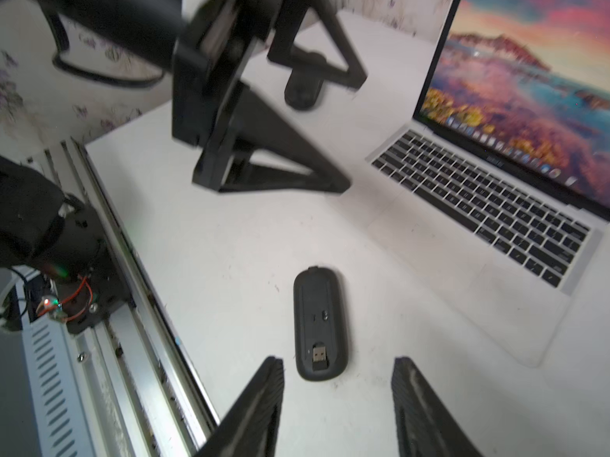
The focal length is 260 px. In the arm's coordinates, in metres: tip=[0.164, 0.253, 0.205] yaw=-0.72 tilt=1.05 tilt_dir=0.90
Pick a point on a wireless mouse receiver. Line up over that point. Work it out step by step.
Wireless mouse receiver: pixel (319, 356)
Going straight down, the gripper lands at: (350, 396)
Error right in the image ~ -0.029 m
Error up in the image ~ 0.030 m
Image right, in the arm's axes = (cos(yaw), sin(yaw)) = (cos(-0.72), sin(-0.72)) = (0.752, -0.659)
Image up, in the arm's axes = (-sin(yaw), cos(yaw)) = (0.659, 0.752)
Move = error right * image right + error up * image up = -0.029 * (0.752, -0.659) + 0.030 * (0.659, 0.752) = (-0.002, 0.042) m
New position = tip + move = (0.164, 0.253) + (-0.002, 0.042) = (0.162, 0.295) m
Length of the move = sqrt((-0.002)**2 + 0.042**2) = 0.042 m
Lined up before the move (within 0.02 m)? 0.042 >= 0.02, so no
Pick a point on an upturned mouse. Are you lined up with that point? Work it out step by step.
Upturned mouse: pixel (321, 310)
Going straight down, the gripper lands at: (350, 396)
Error right in the image ~ -0.028 m
Error up in the image ~ 0.073 m
Image right, in the arm's axes = (cos(yaw), sin(yaw)) = (cos(-0.72), sin(-0.72)) = (0.752, -0.659)
Image up, in the arm's axes = (-sin(yaw), cos(yaw)) = (0.659, 0.752)
Move = error right * image right + error up * image up = -0.028 * (0.752, -0.659) + 0.073 * (0.659, 0.752) = (0.027, 0.073) m
New position = tip + move = (0.164, 0.253) + (0.027, 0.073) = (0.191, 0.326) m
Length of the move = sqrt(0.027**2 + 0.073**2) = 0.078 m
Lined up (within 0.02 m)? 0.078 >= 0.02, so no
